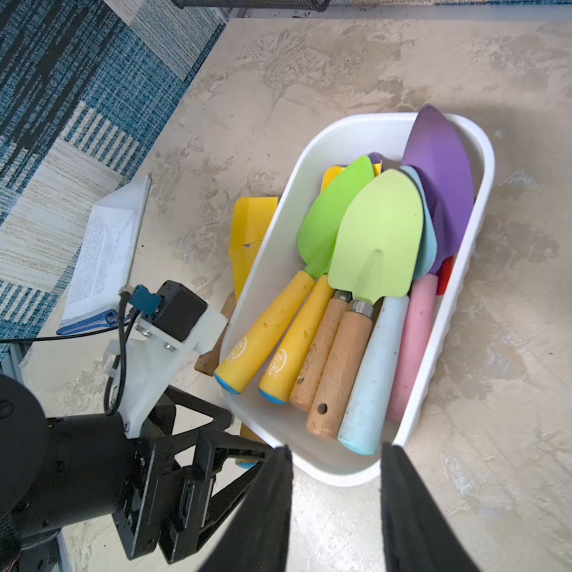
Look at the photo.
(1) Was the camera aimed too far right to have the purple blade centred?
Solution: no
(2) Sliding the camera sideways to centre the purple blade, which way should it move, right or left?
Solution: right
